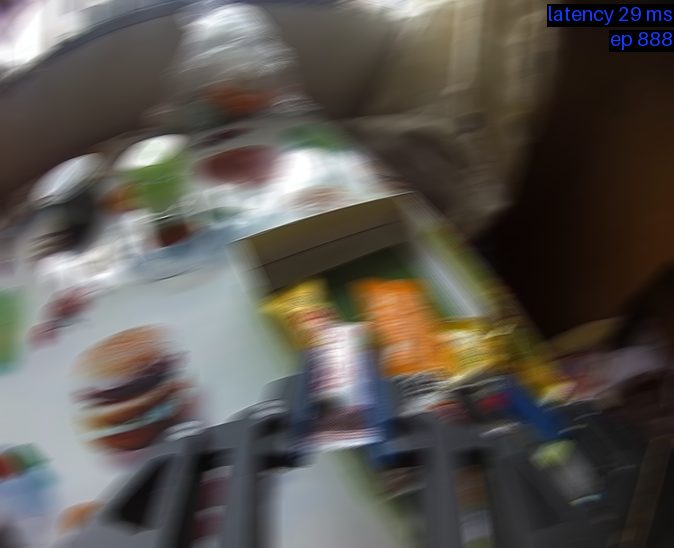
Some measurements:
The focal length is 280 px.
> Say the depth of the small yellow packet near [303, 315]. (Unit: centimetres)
About 15.9 centimeters from the camera.
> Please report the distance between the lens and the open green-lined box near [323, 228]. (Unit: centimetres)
It's about 20.3 centimeters away.
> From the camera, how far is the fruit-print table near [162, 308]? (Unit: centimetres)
It's 16.6 centimeters away.
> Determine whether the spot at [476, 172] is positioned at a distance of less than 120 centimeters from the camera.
yep
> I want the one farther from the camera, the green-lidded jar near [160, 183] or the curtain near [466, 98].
The more distant is the curtain.
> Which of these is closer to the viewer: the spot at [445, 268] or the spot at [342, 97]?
The spot at [445, 268] is closer.
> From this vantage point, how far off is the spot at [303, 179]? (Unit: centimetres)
Depth: 27.5 centimeters.
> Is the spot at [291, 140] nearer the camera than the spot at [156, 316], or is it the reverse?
The spot at [156, 316] is closer to the camera.
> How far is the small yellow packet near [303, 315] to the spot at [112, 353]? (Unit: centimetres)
About 14.1 centimeters, straight-line.
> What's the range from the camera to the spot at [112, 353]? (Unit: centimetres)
13.7 centimeters or so.
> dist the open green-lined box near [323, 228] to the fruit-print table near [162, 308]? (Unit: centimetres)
roughly 13.3 centimeters
